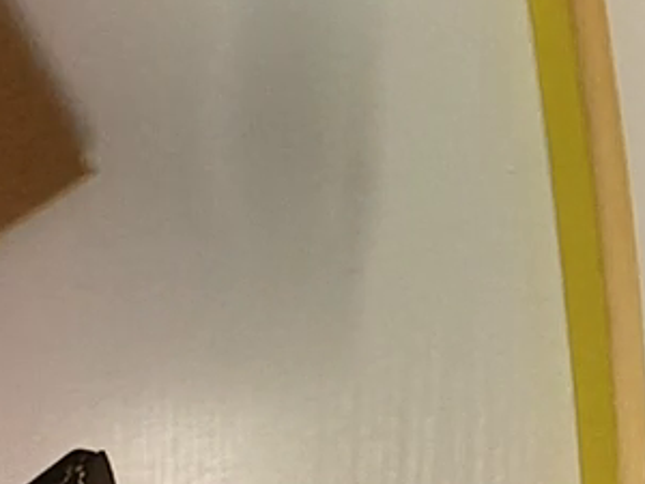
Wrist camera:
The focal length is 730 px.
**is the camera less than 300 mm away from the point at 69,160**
Yes

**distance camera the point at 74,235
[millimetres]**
Its depth is about 173 mm.

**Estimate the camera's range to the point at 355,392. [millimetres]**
It's roughly 200 mm from the lens.

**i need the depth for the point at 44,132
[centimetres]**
It's 16.8 cm away.

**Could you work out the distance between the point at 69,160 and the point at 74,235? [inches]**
Close to 0.7 in.

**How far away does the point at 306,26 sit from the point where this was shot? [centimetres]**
It's roughly 18.7 cm from the lens.

